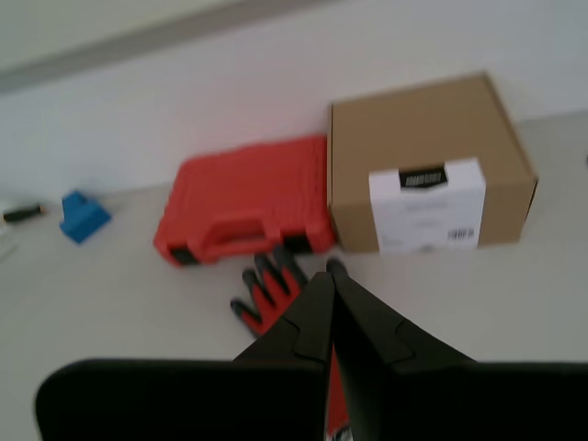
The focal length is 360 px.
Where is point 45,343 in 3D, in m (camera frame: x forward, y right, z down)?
(0.558, -0.403, 0.191)

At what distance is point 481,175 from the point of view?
15.27 inches

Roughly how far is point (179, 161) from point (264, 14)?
12.48 inches

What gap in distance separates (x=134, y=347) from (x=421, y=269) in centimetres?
41.3

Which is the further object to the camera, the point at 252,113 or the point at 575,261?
the point at 252,113

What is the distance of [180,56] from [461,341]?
1.696 feet

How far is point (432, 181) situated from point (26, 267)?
748 millimetres

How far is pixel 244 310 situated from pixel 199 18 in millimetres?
379

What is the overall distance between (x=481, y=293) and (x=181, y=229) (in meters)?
0.410

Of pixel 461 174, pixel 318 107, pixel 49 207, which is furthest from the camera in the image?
pixel 49 207

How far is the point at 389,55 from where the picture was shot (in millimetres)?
492

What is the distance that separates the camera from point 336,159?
0.469 meters

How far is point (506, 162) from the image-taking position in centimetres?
38.8

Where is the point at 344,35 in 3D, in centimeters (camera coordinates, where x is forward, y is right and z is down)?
(47.3, 6.0, -25.0)

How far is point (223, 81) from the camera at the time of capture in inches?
20.95

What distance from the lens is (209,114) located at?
22.88 inches

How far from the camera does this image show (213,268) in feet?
1.812

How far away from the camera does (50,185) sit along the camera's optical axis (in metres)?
0.734

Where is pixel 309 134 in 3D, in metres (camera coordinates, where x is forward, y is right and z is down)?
(0.604, 0.016, -0.149)

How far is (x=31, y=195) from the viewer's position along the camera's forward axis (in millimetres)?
760

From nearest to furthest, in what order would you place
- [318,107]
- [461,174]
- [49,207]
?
[461,174] → [318,107] → [49,207]

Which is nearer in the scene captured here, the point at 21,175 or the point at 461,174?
the point at 461,174

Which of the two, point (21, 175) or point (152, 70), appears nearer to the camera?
point (152, 70)
